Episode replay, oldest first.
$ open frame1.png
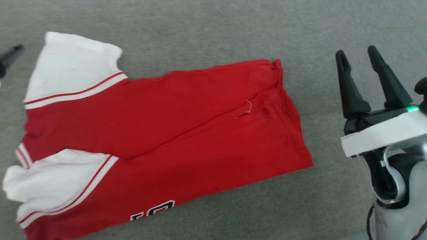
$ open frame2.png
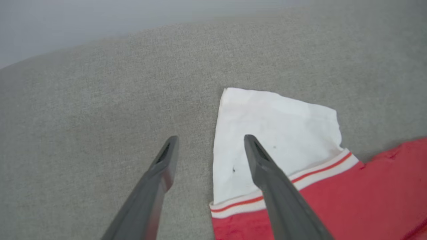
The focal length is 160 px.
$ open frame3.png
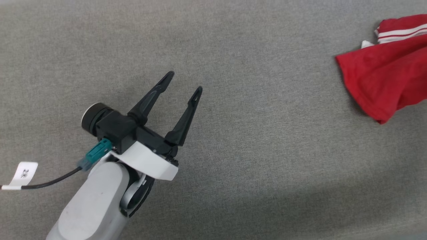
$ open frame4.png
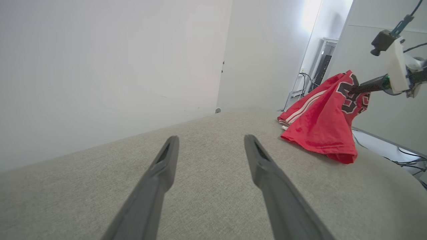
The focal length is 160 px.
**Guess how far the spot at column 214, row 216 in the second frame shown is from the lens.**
18.1 cm

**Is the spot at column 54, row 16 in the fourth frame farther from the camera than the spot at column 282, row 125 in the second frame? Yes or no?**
yes

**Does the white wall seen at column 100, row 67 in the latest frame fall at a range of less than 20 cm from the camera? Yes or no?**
no

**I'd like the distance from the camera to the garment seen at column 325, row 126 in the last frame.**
34.0 cm

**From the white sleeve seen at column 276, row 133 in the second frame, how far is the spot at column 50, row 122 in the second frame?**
29.6 cm

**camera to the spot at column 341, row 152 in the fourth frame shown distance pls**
29.9 cm

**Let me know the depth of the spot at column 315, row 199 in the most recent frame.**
22.4 cm

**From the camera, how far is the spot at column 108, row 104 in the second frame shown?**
21.4 cm

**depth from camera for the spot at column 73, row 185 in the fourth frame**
20.0 cm

